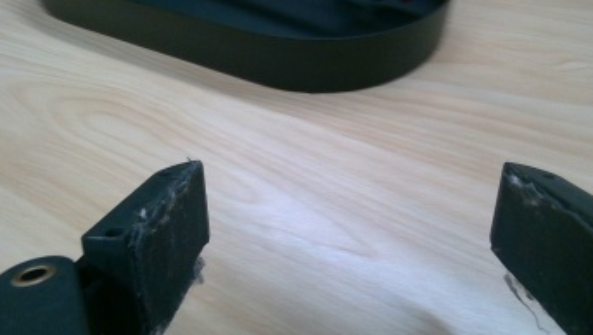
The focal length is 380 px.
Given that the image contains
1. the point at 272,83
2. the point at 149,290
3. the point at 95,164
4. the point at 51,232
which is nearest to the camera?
the point at 149,290

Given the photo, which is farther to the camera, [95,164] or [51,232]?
[95,164]

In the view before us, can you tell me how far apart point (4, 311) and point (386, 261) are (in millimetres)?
104

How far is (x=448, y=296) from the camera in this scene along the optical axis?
120 mm

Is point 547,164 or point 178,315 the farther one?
point 547,164

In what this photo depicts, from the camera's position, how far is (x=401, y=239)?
0.441 feet

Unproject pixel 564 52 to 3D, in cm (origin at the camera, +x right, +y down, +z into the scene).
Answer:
(15.2, -6.5, 20.3)

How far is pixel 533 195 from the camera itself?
0.079m

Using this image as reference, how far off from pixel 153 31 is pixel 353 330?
0.182 meters

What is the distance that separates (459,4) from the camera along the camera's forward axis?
24.1 centimetres

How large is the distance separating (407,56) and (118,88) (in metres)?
0.148

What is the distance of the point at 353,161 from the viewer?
15.9 centimetres

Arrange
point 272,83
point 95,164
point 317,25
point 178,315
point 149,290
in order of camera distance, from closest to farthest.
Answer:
1. point 149,290
2. point 178,315
3. point 95,164
4. point 272,83
5. point 317,25

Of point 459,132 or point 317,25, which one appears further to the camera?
point 317,25

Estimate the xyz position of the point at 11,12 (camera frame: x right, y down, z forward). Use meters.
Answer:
(-0.185, -0.101, 0.255)

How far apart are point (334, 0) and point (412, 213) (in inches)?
6.50

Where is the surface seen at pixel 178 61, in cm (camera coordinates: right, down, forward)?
(-6.4, -5.9, 21.1)

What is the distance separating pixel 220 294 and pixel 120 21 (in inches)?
6.72

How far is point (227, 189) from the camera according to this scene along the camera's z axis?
0.153 meters

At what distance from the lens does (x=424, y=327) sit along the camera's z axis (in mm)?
114

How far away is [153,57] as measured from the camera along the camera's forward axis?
0.703 ft

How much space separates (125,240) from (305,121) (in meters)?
0.121

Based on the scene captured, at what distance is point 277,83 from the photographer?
0.620 ft
